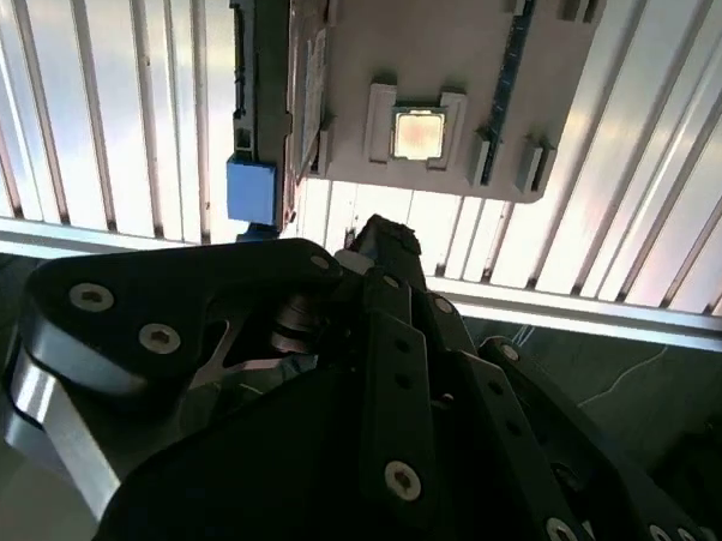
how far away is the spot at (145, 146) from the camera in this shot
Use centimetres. The spot at (145, 146) sits about 36.0 cm away.
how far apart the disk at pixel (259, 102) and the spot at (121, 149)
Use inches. approx 9.0 in
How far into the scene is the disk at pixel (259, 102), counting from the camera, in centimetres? Looks like 18.8 cm.
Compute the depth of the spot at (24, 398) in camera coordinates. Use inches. I'd estimate 3.1 in.
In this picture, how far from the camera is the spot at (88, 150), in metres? The depth is 0.363 m.
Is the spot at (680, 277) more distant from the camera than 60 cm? no
